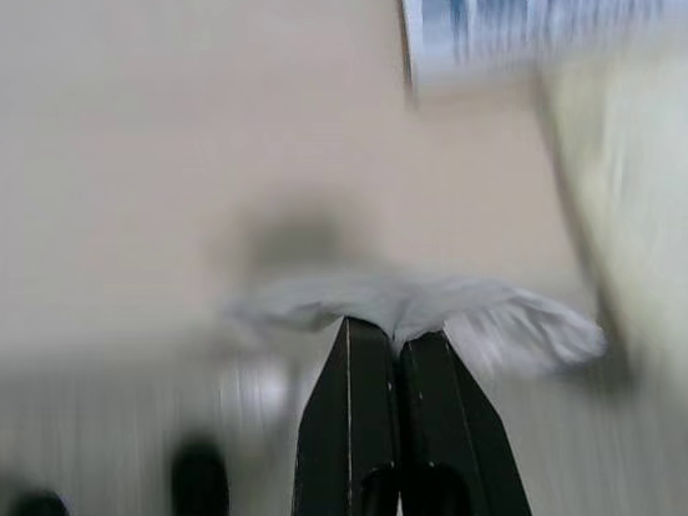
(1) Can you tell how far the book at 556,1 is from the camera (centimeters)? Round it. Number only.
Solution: 26
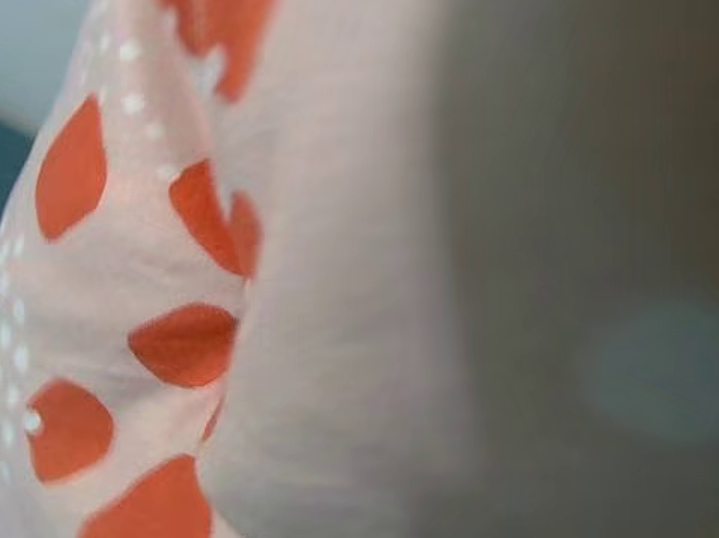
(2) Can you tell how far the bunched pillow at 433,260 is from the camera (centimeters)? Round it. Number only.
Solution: 5
